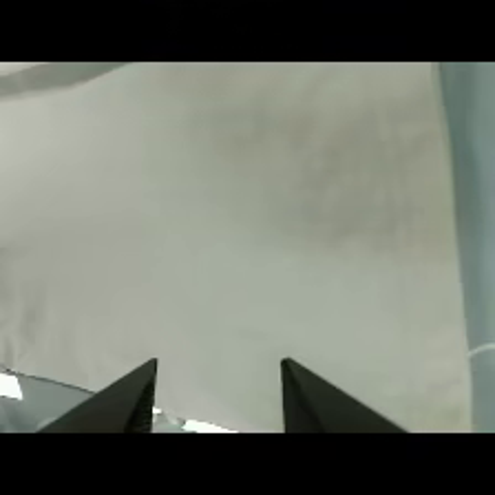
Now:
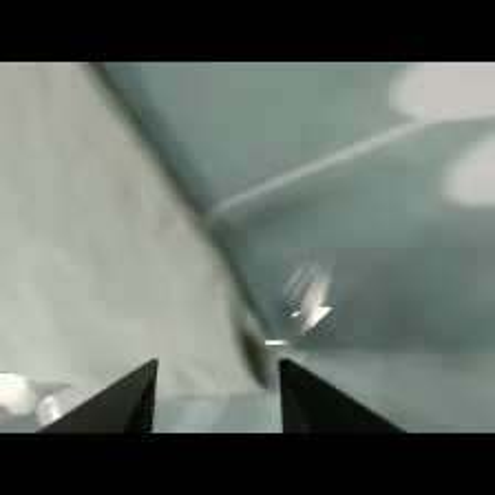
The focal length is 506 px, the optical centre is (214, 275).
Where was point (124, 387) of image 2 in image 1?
on the gripper
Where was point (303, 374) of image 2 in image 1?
on the gripper
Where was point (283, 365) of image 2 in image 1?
on the gripper
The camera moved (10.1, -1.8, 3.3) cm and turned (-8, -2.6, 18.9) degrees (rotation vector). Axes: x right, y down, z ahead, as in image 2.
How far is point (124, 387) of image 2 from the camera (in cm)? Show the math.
In image 1: it moves with the camera, so can't triangulate
Estimated depth ≈ 16.2 cm
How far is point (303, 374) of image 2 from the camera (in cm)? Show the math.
In image 1: it moves with the camera, so can't triangulate
Estimated depth ≈ 17.3 cm
